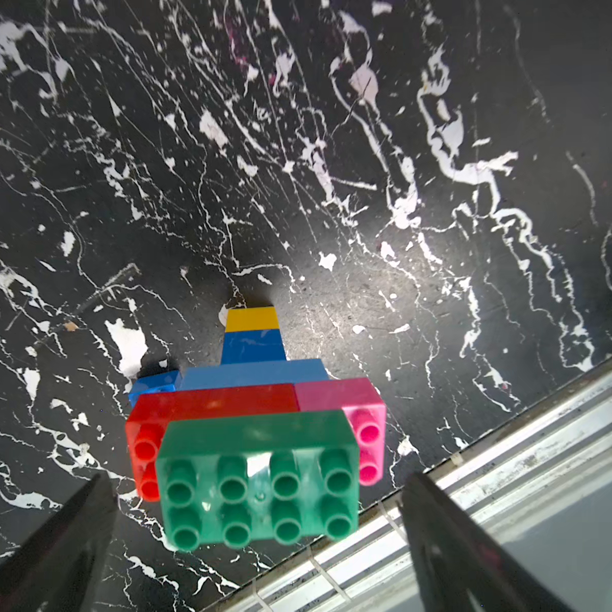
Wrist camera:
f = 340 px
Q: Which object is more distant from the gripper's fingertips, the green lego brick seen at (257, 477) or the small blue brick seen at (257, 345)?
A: The small blue brick
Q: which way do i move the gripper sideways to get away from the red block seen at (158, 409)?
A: Right
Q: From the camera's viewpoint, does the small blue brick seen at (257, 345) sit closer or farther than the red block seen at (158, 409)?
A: Farther
